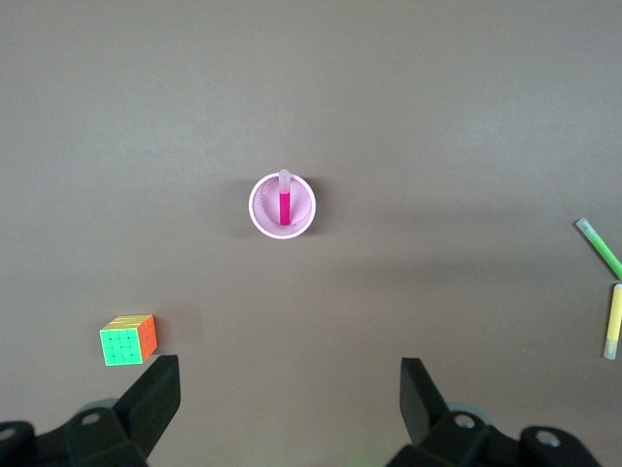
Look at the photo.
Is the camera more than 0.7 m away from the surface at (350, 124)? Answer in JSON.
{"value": false}
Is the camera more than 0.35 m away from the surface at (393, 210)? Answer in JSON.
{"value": true}
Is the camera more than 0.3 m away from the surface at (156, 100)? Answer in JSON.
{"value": true}
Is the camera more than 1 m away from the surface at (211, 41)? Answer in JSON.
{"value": false}
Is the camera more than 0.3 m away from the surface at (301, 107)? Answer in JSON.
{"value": true}
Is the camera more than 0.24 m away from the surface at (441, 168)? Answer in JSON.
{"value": true}
